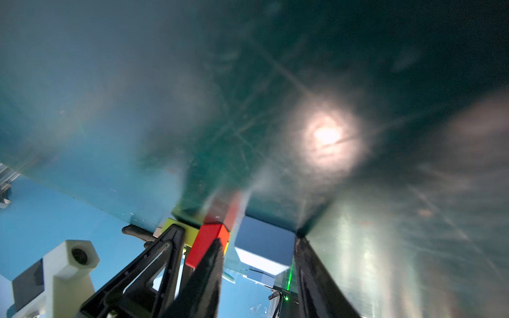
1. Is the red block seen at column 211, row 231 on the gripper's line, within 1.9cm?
no
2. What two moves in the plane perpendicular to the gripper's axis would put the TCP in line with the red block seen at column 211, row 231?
The sideways and vertical offset from the gripper's axis to the red block seen at column 211, row 231 is 3.7cm to the left and 2.0cm down.
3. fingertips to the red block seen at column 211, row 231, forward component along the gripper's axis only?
In the gripper's forward direction, the gap from the tips to the red block seen at column 211, row 231 measures 3.5cm.
